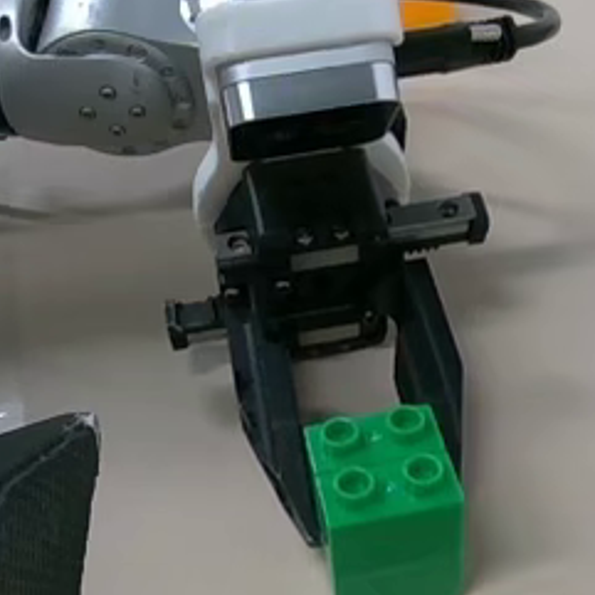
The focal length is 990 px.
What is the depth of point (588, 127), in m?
0.375
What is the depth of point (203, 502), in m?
0.267
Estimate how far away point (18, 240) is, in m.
0.370
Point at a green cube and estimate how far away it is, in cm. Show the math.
Location: (388, 492)
Edge pixels: (321, 524), (461, 497)
Size in the image = sqrt((461 - 321)**2 + (524 - 497)**2) = 143 px
Actual size ~ 3.1 cm
Distance = focal length * actual size / size in the image = 990 * 3.1 / 143 = 21.5 cm
